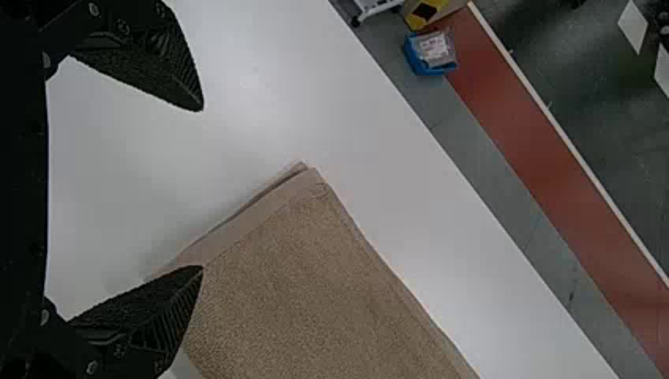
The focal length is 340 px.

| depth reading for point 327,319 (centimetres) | 27 |
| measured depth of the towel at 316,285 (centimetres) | 27 |
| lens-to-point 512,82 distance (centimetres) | 243 |
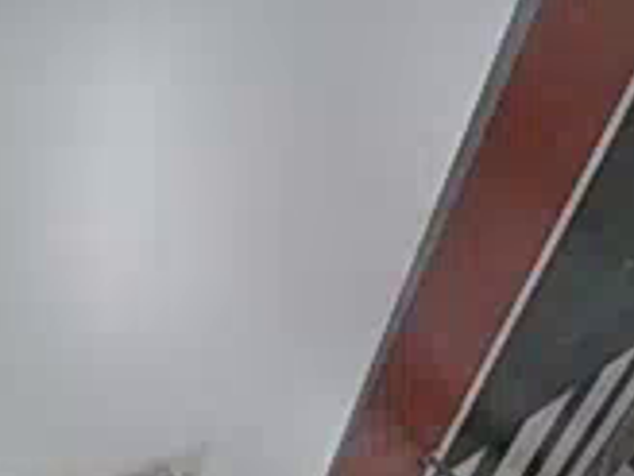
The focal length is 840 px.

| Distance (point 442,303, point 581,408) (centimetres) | 288 |
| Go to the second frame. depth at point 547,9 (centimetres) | 216 |
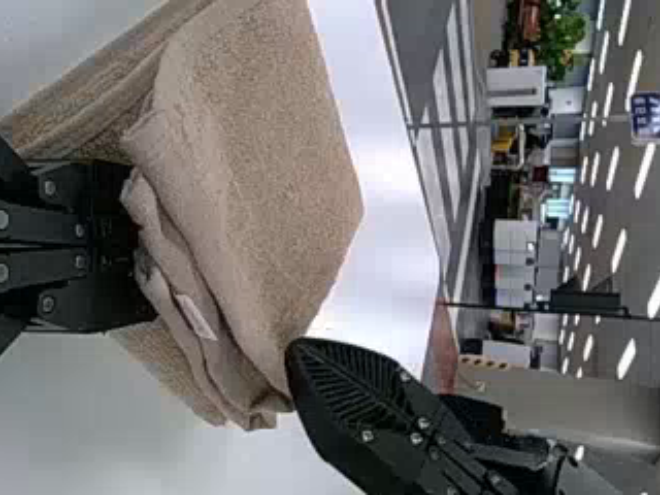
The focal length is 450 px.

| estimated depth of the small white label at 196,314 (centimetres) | 19 |
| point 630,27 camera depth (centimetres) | 784 |
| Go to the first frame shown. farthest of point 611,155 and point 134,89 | point 611,155 |
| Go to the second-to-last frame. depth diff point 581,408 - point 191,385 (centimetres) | 481 |
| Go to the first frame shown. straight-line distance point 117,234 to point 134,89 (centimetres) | 11 |
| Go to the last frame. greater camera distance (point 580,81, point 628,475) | point 580,81 |
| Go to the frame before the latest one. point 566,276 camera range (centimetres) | 357 |
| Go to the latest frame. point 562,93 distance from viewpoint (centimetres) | 1012 |
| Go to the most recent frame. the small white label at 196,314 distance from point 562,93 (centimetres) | 1185 |
